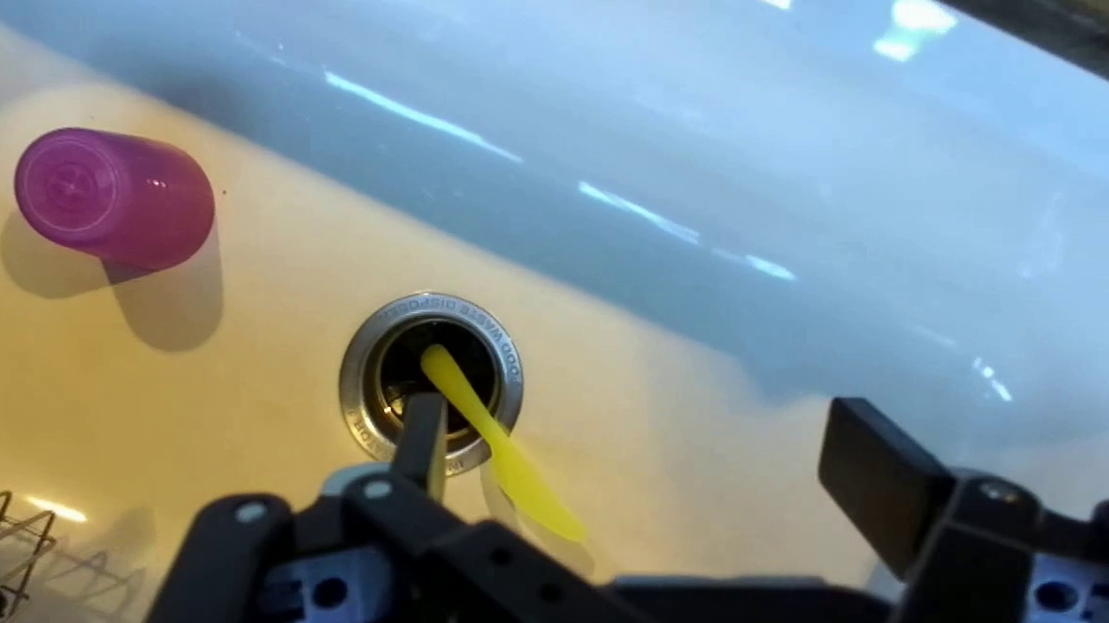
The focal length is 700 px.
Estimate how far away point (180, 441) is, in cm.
42.8
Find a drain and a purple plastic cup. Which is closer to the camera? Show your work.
Drain: pixel (428, 318), depth ≈ 43.5 cm
Purple plastic cup: pixel (112, 190), depth ≈ 33.3 cm
Depths: 33.3 < 43.5
Closer: purple plastic cup
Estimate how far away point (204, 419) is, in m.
0.429
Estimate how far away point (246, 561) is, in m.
0.096
